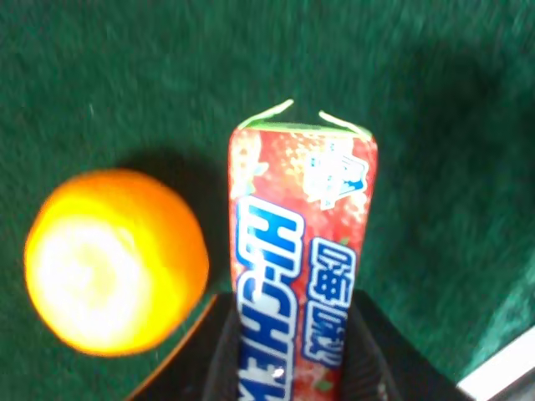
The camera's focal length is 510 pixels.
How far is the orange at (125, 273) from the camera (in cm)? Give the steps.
True span ≈ 7.3 cm
Opposite edges: (48, 196), (178, 326)
Apparent span = √((178 − 48)² + (326 − 196)²) = 184 px
Distance from the camera = focal length × true span / apparent span = 510 × 7.3 / 184 = 20.2 cm
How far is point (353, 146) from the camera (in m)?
0.098
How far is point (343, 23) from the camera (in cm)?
22.2
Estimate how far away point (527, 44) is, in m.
0.215
